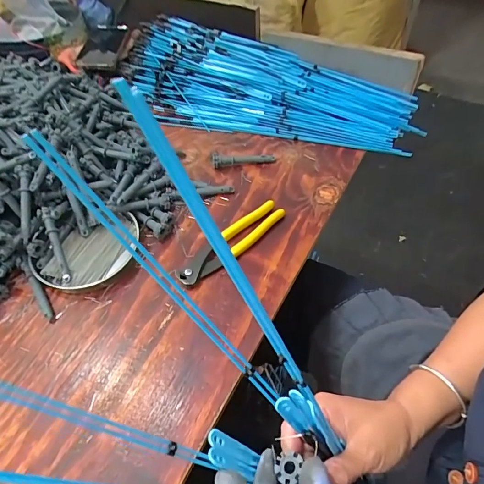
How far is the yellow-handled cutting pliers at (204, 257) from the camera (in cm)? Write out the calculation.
Edges: (179, 281), (281, 208)
True size across the line of sight: about 16.1 cm
Size in pixels = sqrt((281 - 179)^2 + (281 - 208)^2) = 125 px
Focal length: about 370 px
Distance from the camera = focal length * true size / size in pixels = 370 * 16.1 / 125 = 47.7 cm
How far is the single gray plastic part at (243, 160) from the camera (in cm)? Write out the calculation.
Edges: (211, 159), (276, 159)
True size across the line of sight: about 10.0 cm
Size in pixels = 276 - 211 = 65 px
Distance from the camera = focal length * true size / size in pixels = 370 * 10.0 / 65 = 56.9 cm
